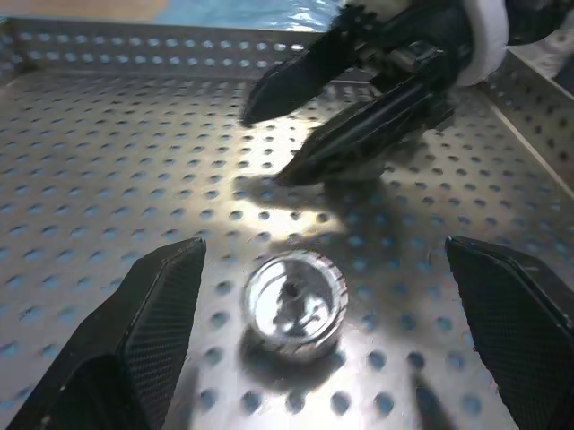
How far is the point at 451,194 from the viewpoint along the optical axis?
19.6 centimetres

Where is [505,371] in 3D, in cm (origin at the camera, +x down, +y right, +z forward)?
(3.3, 4.7, 7.5)

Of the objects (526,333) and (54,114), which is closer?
(526,333)

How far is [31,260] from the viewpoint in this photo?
5.99 inches

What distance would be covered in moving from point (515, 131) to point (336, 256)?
0.183 metres

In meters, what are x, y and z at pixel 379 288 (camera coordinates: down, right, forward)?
(0.030, 0.039, 0.149)

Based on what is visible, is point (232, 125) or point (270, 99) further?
point (232, 125)

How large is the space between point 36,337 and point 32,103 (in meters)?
0.203

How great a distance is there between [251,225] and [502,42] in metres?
0.135

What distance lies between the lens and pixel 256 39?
0.284 metres

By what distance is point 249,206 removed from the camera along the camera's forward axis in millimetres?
183

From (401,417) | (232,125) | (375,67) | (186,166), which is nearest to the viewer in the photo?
(401,417)

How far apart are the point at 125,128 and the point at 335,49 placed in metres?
0.147

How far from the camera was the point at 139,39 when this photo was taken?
0.282 m

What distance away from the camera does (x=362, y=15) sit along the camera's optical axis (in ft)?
0.497

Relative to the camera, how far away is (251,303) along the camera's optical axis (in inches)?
4.74

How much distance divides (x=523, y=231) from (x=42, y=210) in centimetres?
24.4

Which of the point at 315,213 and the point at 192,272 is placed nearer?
the point at 192,272

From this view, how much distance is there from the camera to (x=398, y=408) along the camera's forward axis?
115mm

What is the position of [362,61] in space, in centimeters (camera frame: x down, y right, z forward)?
(-7.9, 3.8, 17.7)

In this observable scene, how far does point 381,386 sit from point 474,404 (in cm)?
3.1

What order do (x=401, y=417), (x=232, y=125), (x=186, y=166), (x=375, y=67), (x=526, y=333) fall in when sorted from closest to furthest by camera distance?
(x=526, y=333) < (x=401, y=417) < (x=375, y=67) < (x=186, y=166) < (x=232, y=125)

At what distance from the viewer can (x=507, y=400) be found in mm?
74
